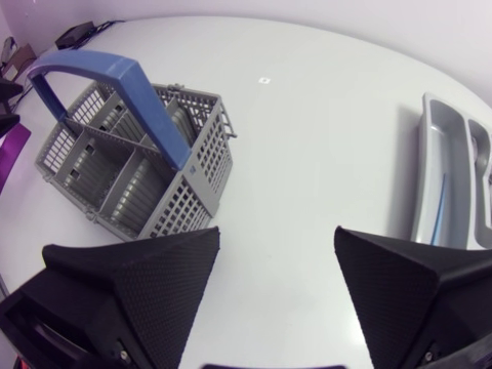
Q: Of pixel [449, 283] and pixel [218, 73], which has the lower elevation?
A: pixel [218, 73]
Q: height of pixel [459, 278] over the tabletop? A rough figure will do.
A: 0.22 m
